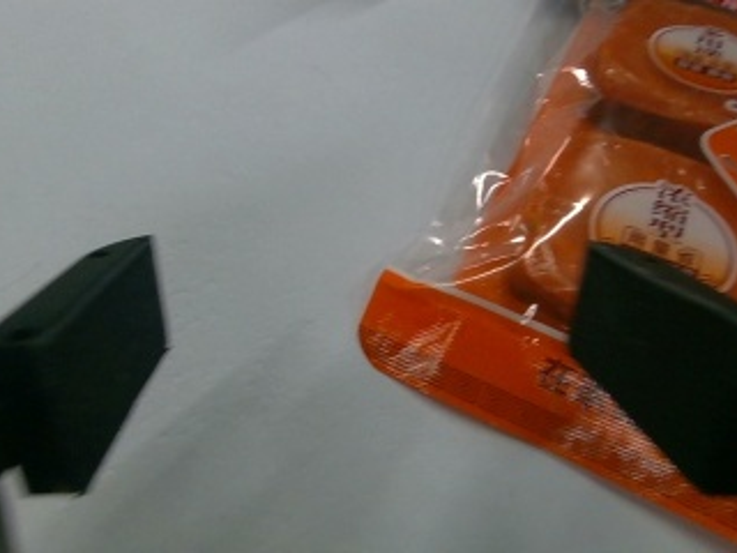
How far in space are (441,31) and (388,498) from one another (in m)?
0.18

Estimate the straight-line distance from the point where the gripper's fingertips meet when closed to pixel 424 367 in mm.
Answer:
31

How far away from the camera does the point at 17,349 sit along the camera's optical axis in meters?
0.06

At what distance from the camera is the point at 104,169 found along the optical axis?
158 millimetres

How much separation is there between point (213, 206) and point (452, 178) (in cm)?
7.8

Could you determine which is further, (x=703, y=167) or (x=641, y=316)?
(x=703, y=167)

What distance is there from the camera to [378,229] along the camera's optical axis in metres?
0.15

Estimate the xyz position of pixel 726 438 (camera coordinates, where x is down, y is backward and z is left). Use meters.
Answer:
(0.022, -0.071, -0.048)

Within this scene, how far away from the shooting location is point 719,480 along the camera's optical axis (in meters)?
0.07

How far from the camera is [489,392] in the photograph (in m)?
0.13

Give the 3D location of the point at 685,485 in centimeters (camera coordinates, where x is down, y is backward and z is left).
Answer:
(4.8, -12.0, -7.3)

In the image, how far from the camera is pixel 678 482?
12.0 centimetres

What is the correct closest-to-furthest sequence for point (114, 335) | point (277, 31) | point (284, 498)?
point (114, 335) → point (284, 498) → point (277, 31)

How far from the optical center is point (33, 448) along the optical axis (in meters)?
0.06

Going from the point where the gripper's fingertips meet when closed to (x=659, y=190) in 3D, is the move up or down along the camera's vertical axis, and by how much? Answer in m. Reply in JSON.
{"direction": "up", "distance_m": 0.025}

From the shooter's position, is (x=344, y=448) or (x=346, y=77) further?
(x=346, y=77)

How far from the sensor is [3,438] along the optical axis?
0.06m

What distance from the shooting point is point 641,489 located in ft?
0.40

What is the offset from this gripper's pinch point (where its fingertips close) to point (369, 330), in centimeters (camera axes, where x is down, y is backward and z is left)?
(1.3, -2.4, 0.2)

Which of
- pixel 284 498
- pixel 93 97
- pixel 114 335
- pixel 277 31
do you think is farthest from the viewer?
pixel 277 31

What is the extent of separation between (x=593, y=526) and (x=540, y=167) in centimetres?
9.5

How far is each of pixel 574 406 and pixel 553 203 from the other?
0.05 meters

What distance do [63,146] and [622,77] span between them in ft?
0.60

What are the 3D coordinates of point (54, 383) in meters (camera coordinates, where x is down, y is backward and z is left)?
(0.014, -0.062, 0.041)

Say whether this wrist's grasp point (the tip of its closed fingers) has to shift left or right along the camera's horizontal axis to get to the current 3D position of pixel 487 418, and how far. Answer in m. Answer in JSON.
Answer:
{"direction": "right", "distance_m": 0.027}

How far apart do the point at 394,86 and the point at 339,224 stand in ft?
0.22

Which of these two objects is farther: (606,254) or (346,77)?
(346,77)
